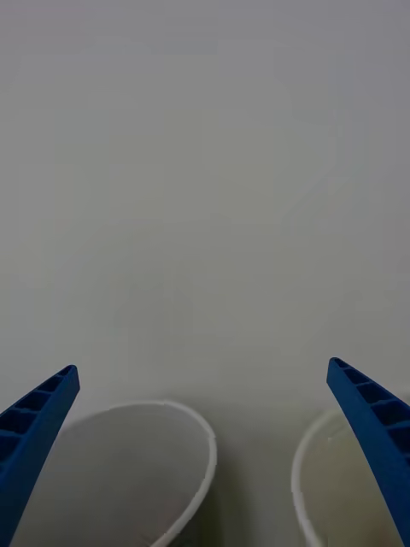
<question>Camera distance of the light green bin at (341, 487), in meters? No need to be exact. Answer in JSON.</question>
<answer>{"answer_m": 0.25}</answer>
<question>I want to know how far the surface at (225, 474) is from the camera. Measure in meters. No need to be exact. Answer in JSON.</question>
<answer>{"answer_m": 0.38}</answer>
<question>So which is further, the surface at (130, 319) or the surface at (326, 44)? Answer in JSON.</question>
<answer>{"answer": "surface at (130, 319)"}</answer>
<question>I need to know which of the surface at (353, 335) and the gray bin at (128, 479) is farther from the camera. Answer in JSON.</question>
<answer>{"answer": "gray bin at (128, 479)"}</answer>
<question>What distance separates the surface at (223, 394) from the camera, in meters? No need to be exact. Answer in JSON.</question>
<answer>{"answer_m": 0.35}</answer>
